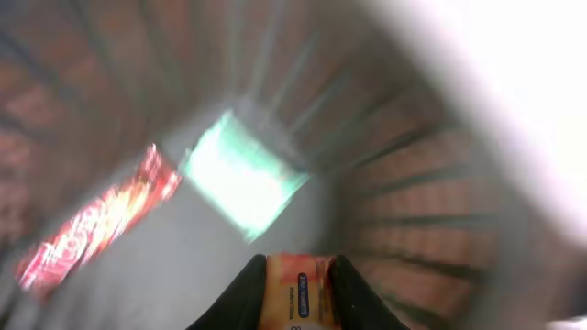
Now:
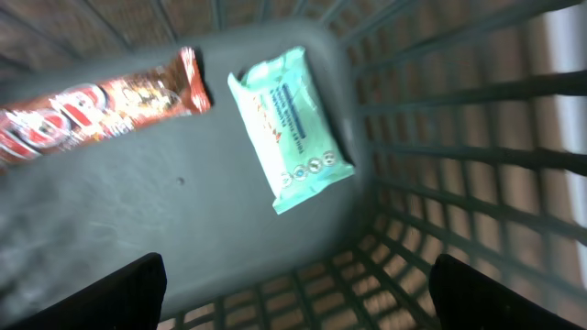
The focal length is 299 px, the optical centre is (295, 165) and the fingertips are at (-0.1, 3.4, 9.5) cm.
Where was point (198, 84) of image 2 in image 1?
[166, 170]
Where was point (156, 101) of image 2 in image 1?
[141, 192]
